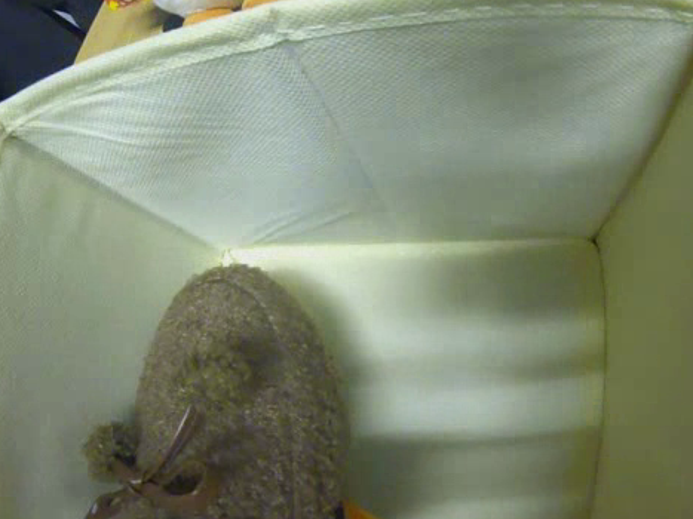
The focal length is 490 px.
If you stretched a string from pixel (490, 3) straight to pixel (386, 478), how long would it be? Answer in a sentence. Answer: The real-world distance between pixel (490, 3) and pixel (386, 478) is approximately 21.8 cm.
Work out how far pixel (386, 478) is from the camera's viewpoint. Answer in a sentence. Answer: From where the picture was taken, pixel (386, 478) is about 20.9 cm away.
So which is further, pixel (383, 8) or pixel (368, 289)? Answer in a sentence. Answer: Ranking pixel (383, 8) and pixel (368, 289) by depth, the farther comes out as pixel (368, 289).
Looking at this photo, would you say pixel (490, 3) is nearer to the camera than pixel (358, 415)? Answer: yep
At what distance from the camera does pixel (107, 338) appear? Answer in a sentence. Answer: Judging by eye, pixel (107, 338) is 15.4 cm from the camera.
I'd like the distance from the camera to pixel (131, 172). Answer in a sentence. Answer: The distance from the camera to pixel (131, 172) comes out to 14.9 cm.
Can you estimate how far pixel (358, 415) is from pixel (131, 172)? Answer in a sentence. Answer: From pixel (131, 172) to pixel (358, 415) it is 15.8 cm.
